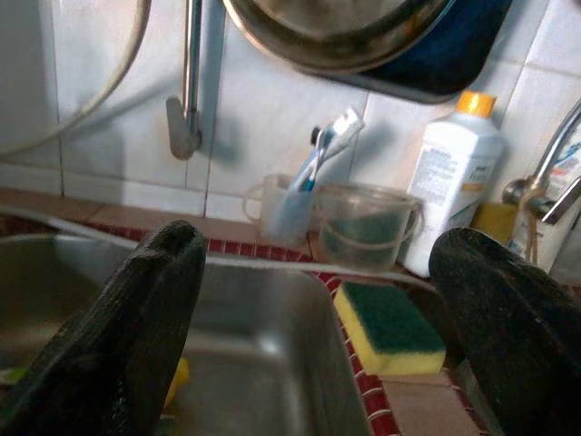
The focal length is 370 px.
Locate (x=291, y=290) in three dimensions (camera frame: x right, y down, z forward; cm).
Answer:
(-0.3, 9.0, 44.6)

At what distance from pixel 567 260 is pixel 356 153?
1.125 feet

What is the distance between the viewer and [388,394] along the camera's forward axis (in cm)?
28.1

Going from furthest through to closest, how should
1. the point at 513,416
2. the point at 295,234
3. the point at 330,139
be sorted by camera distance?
the point at 295,234
the point at 330,139
the point at 513,416

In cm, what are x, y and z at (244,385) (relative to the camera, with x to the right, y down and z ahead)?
(-6.1, 20.7, 44.6)

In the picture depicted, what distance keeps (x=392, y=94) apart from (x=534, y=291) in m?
0.435

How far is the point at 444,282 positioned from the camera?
0.317 feet

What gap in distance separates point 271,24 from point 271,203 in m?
0.198

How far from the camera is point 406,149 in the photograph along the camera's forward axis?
500mm

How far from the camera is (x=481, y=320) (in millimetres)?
80

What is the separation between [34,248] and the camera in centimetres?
41.0

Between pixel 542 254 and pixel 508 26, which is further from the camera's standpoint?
pixel 542 254

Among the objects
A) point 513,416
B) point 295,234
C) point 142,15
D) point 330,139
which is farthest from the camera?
point 295,234

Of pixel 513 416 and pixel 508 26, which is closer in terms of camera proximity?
pixel 513 416

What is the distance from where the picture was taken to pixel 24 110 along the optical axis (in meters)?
0.440

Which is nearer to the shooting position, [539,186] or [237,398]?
[237,398]

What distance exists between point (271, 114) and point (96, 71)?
0.213 meters

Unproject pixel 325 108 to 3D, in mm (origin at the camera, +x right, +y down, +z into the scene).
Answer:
(40, -138, 469)

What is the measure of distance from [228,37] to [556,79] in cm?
42.9

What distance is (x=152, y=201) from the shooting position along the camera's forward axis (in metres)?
0.498

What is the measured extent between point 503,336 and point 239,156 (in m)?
0.441

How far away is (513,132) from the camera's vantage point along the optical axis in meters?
0.503

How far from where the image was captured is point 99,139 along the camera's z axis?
46.1cm
